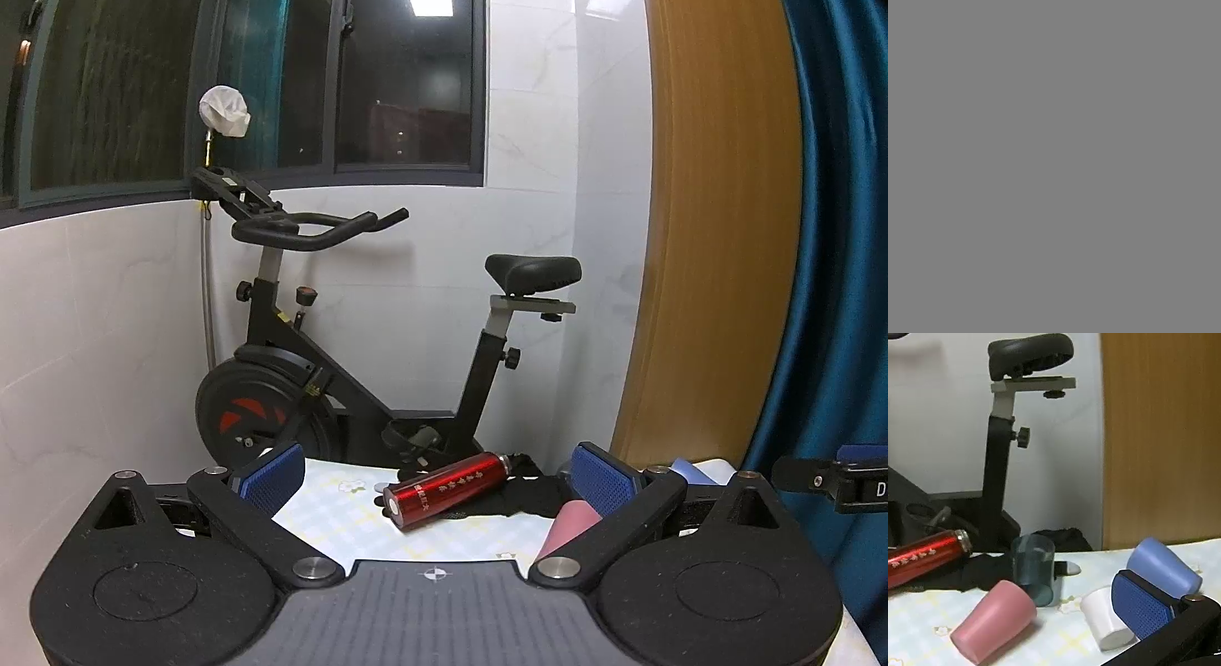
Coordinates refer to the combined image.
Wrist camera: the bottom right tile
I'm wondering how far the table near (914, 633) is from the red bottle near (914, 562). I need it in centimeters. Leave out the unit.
13.0
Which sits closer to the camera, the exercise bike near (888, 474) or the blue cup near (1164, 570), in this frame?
blue cup
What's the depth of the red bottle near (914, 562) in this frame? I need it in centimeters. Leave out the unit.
59.3
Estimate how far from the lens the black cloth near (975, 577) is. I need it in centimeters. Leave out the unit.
60.8
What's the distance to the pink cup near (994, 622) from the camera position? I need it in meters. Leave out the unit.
0.465
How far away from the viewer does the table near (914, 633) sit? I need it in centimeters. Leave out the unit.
50.9
